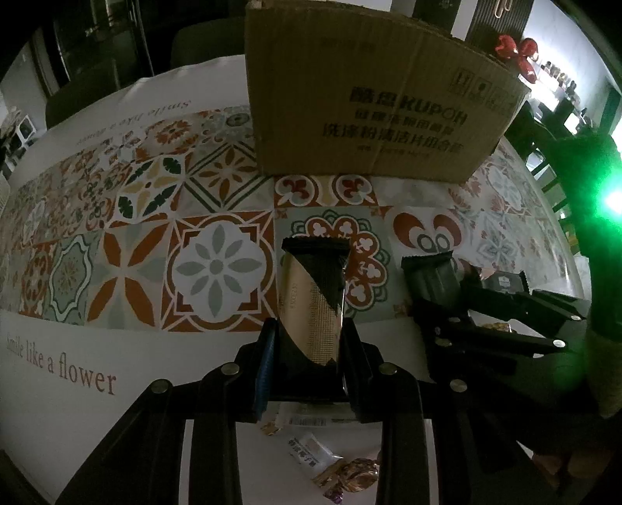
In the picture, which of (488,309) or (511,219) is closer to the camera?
(488,309)

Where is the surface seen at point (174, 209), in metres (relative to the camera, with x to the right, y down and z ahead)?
(-0.119, -0.048, 0.186)

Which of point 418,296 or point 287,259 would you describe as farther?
point 418,296

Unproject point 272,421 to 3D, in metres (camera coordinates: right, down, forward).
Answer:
(-0.022, 0.097, 0.124)

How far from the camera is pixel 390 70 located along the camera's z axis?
0.352 feet

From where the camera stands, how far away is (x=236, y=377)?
73 mm

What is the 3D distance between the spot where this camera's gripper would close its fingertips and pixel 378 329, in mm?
55

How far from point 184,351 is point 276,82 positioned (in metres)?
0.185

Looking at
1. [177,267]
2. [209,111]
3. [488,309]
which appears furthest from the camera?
[209,111]

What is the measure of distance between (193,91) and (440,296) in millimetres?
446

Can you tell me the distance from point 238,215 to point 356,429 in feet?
0.594

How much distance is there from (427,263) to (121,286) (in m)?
0.245

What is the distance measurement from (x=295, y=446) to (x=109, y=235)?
0.782 feet

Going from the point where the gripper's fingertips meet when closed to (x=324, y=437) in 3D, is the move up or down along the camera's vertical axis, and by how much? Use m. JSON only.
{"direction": "down", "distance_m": 0.076}

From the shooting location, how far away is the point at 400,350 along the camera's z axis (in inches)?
5.87

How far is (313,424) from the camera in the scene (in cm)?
11.7

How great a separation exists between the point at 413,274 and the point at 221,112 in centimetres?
29.5

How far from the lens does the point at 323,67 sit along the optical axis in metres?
0.108

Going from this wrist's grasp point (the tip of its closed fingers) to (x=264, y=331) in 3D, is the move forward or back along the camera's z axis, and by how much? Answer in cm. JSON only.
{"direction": "back", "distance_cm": 2.6}

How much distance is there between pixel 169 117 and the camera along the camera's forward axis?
253 millimetres

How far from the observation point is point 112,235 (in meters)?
0.172

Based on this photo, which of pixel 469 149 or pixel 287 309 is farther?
pixel 469 149

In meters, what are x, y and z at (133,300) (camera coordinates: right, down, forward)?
(-0.137, 0.028, 0.150)

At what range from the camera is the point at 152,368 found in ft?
0.431

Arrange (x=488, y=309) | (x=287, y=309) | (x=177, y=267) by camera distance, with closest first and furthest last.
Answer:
(x=287, y=309) → (x=488, y=309) → (x=177, y=267)

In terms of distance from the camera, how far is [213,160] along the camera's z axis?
0.696ft

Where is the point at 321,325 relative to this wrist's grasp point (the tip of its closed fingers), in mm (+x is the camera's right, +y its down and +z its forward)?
(6, -7, -23)
